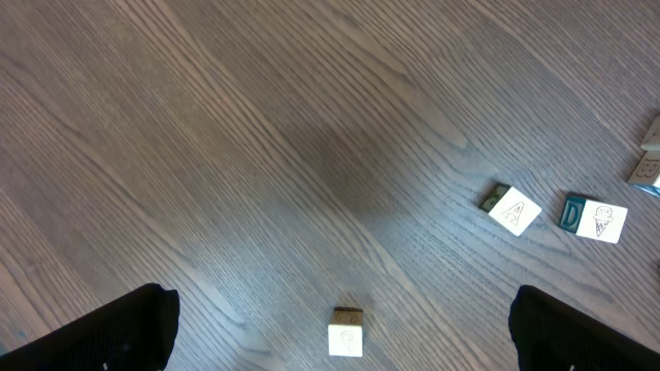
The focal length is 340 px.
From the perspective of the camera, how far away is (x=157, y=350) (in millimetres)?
88

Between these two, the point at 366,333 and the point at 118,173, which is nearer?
the point at 366,333

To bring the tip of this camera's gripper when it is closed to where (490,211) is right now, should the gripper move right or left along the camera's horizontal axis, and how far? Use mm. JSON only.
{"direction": "right", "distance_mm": 131}

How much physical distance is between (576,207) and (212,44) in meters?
0.35

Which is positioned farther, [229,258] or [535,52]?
[229,258]

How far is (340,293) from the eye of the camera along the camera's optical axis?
328mm

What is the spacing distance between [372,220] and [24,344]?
1.439 feet

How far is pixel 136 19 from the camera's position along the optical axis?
0.34m

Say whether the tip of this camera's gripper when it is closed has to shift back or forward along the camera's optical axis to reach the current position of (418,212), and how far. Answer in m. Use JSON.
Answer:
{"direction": "forward", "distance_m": 0.214}

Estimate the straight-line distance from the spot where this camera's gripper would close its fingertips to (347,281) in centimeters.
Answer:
23.9

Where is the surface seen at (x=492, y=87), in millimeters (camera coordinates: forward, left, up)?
(290, -140, 86)

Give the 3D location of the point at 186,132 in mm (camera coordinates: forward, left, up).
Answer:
(337, 147, 54)

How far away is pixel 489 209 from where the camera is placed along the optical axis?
0.28 meters

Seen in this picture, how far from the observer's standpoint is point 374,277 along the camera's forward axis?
0.32 metres

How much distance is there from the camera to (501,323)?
307 millimetres

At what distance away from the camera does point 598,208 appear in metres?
0.26

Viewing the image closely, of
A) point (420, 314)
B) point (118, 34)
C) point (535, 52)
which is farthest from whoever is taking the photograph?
point (118, 34)

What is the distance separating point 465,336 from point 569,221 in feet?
0.46

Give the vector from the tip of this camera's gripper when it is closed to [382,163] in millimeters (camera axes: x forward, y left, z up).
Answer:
(215, -48, 55)

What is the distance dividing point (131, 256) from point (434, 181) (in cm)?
32.6

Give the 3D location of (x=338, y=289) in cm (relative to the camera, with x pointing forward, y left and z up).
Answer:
(32.8, -0.7, -10.1)

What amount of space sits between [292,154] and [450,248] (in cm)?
17.2

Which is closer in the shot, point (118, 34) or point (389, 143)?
point (389, 143)

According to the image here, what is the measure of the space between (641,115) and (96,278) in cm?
55.2

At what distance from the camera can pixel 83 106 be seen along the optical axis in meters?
0.35

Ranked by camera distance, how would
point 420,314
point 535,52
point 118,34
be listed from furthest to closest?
point 118,34 → point 420,314 → point 535,52

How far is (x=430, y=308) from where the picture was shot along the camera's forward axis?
0.32 metres
